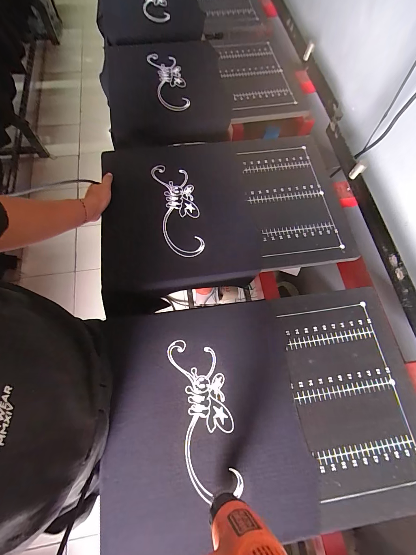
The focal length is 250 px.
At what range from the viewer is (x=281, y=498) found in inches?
16.99

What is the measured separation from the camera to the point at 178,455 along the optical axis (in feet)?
1.464

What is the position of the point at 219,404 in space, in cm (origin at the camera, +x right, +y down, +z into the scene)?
(2.1, 23.9, 47.7)

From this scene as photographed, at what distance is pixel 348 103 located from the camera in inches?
34.35

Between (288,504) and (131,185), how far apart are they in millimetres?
764

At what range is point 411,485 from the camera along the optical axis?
0.448 m

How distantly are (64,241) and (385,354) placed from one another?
1791mm

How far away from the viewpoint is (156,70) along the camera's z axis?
878 mm

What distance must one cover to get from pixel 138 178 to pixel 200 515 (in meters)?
0.735

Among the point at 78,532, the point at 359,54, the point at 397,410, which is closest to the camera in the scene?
the point at 397,410

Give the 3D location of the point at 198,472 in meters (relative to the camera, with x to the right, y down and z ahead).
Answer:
(-0.017, 0.335, 0.437)

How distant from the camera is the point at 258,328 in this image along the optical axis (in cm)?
53.2

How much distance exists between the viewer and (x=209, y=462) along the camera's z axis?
444 millimetres

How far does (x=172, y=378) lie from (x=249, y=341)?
16.9cm

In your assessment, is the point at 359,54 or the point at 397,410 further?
the point at 359,54

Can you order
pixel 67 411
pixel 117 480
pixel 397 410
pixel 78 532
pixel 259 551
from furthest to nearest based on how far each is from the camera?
pixel 78 532 → pixel 397 410 → pixel 117 480 → pixel 67 411 → pixel 259 551

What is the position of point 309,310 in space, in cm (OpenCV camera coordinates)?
(21.9, 7.1, 55.2)

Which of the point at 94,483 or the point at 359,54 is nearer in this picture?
the point at 94,483

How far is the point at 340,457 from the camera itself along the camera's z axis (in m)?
0.456

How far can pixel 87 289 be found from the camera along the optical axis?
161.2 cm

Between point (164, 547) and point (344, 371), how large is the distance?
0.427 m

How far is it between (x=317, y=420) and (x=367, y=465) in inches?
4.27

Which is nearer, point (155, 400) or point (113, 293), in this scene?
point (155, 400)
